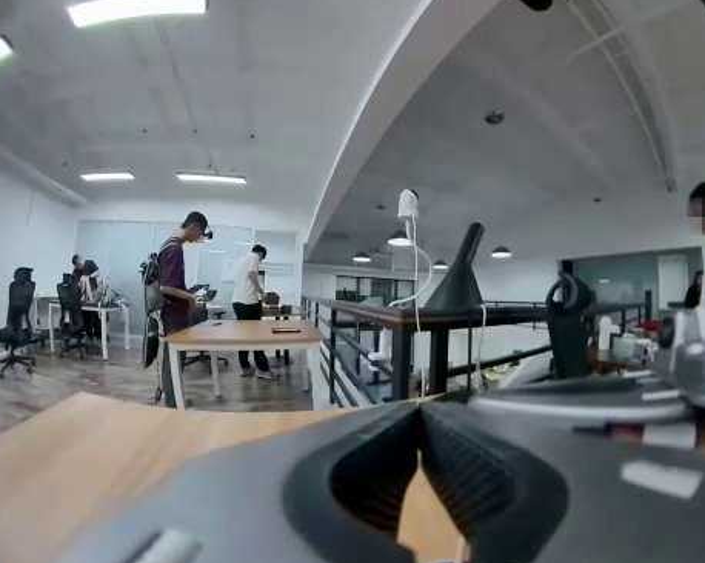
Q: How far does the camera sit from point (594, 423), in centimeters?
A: About 4.5 cm
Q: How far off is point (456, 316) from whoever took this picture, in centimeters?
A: About 76.1 cm
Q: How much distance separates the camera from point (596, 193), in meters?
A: About 3.069 m
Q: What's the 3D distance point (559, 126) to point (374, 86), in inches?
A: About 121.3 in
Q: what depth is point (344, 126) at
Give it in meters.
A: About 3.325 m
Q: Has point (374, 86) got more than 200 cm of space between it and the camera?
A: No
